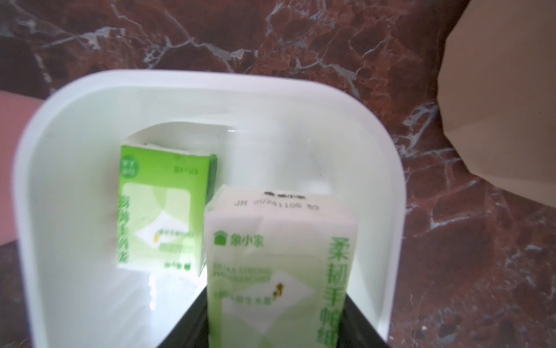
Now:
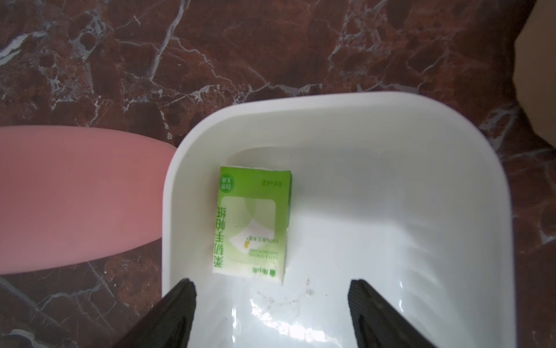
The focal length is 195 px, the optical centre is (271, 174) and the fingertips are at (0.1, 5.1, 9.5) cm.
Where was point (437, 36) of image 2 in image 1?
[381, 17]
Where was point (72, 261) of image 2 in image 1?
out of view
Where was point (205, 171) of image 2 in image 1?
[96, 151]
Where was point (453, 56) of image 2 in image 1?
[393, 42]
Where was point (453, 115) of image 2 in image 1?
[368, 117]
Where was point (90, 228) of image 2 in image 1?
out of view
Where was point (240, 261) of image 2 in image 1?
[149, 256]
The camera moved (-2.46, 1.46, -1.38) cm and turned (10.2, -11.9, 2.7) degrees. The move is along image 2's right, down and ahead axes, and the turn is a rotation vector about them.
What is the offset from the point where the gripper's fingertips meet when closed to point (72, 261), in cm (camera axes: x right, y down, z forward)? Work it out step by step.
In image 1: out of view, so can't triangulate
Depth by eye ≈ 10.4 cm
Right of the camera ≈ -10.6 cm
Down from the camera ≈ 4.3 cm
From the fingertips = (right, down, depth) − fingertips = (-10.6, 4.3, 10.4) − (0.1, 5.1, 9.5) = (-10.7, -0.8, 0.9) cm
Is that point where the fingertips would close? no
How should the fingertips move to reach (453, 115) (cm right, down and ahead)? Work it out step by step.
In image 1: (368, 117)
Lens distortion: small
Without the rotation = (368, 117) rotated by (-10.2, 11.9, -2.7) degrees = (417, 142)
Disparity in x = 417 − 453 = -36 px
Pixels from centre = 417 − 271 = 146 px
Depth = (focal length × move right − pixels from centre × move ahead) / disparity = (195 × (-2.46) − 146 × (-1.38)) / (-36) = (-479.7 − (-201.48)) / (-36) = -278.22 / (-36) = 7.7 cm
Right of the camera = (x − centre x) × depth / focal length = (453 − 271) × 7.7 / 195 = 7.2 cm
Down from the camera = (y − centre y) × depth / focal length = (115 − 174) × 7.7 / 195 = -2.3 cm
From the fingertips = (right, down, depth) − fingertips = (7.2, -2.3, 7.7) − (0.1, 5.1, 9.5) = (7.1, -7.4, -1.8) cm
Is that point where the fingertips would close? no
